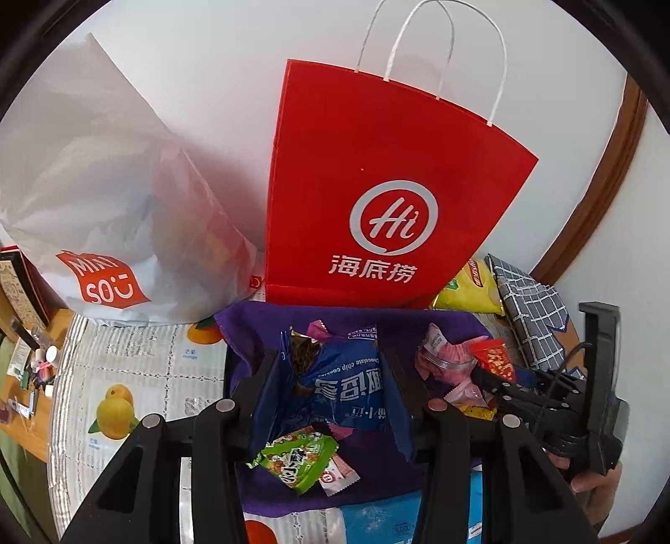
Input: Which is closer to the camera if you compare the blue cookie bag located at x=348, y=381 and the surface at x=473, y=424?
Output: The surface at x=473, y=424.
Input: Which object lies further away from the lens, the surface at x=195, y=132 or the surface at x=170, y=432?
Output: The surface at x=195, y=132.
Input: How far off is the surface at x=125, y=300 from whoever took this picture in inches?
Output: ~7.4 inches.
Input: What is the true 3D distance from the blue cookie bag located at x=348, y=381 to the surface at x=195, y=132 in inches?
Output: ~11.9 inches.
Input: Can you tell me whether the surface at x=190, y=347 or the surface at x=436, y=319 is closer to the camera?
Output: The surface at x=190, y=347.
